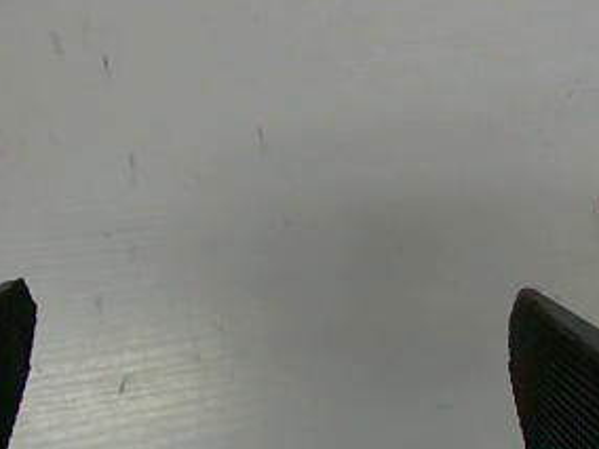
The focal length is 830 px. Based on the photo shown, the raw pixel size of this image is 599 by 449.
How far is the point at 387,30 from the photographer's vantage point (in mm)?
432

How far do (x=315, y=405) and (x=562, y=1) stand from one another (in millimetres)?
255

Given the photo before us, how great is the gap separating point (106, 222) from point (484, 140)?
0.19 meters

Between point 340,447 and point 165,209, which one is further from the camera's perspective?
point 165,209

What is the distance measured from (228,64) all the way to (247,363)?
5.98 inches

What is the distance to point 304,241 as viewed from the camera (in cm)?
39.4

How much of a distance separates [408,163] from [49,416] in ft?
0.67

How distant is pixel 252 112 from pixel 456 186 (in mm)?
108

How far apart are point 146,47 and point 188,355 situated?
159 mm

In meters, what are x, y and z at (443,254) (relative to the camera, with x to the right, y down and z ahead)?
(0.069, 0.014, 0.397)

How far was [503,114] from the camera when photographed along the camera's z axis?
0.42 m

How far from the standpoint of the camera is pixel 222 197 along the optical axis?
398 mm

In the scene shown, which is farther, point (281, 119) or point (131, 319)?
point (281, 119)

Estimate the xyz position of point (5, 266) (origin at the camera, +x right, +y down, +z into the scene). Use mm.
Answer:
(-136, 19, 381)

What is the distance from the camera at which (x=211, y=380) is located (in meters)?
0.37

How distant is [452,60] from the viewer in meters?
0.43

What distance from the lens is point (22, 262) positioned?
38.2 centimetres

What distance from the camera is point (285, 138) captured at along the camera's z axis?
410 mm

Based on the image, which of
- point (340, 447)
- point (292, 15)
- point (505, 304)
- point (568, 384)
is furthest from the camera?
point (292, 15)

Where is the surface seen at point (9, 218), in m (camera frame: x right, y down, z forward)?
(-0.137, -0.003, 0.388)

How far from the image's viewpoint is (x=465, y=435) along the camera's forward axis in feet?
1.22

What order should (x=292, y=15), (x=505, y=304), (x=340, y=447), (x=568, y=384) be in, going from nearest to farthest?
(x=568, y=384), (x=340, y=447), (x=505, y=304), (x=292, y=15)
